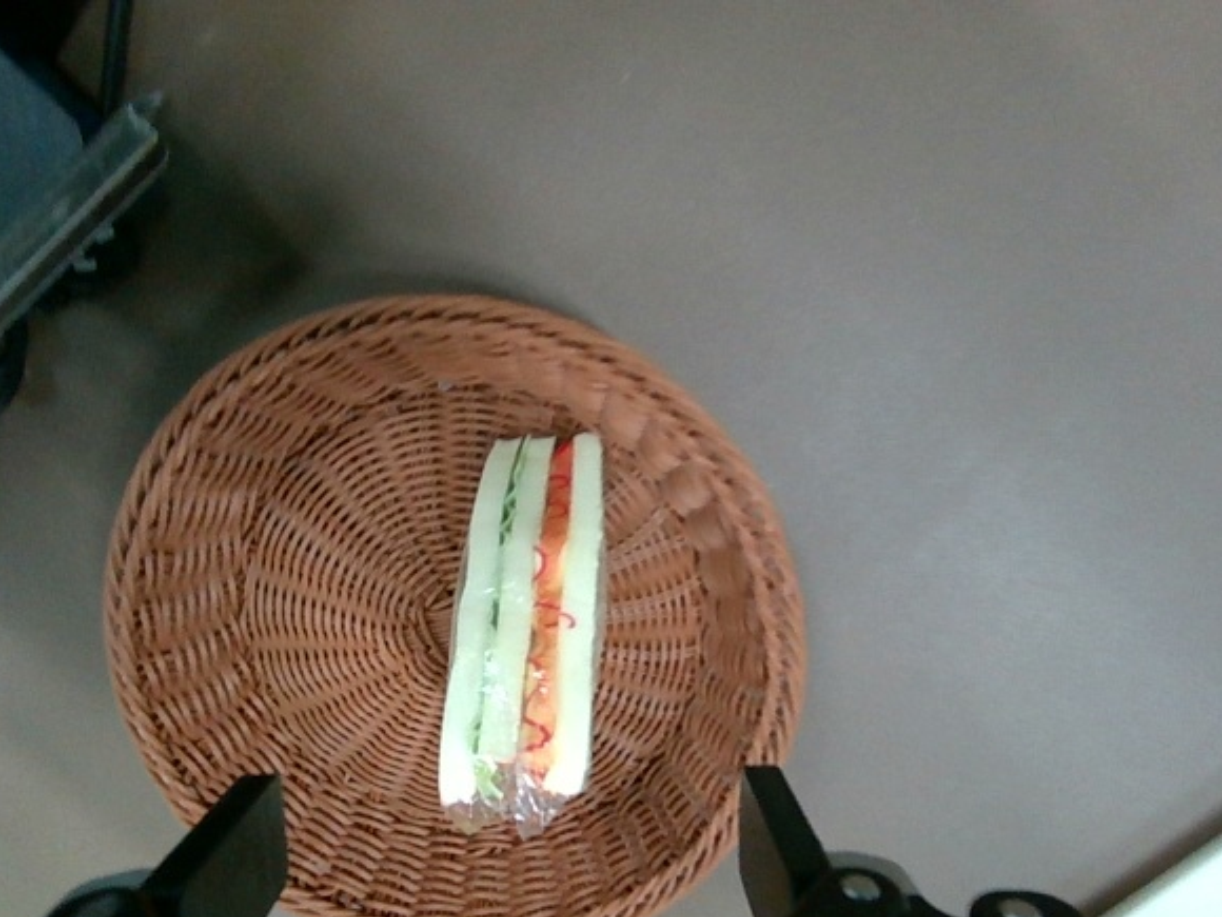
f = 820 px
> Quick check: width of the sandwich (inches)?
2.1 inches
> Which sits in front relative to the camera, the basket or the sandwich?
the sandwich
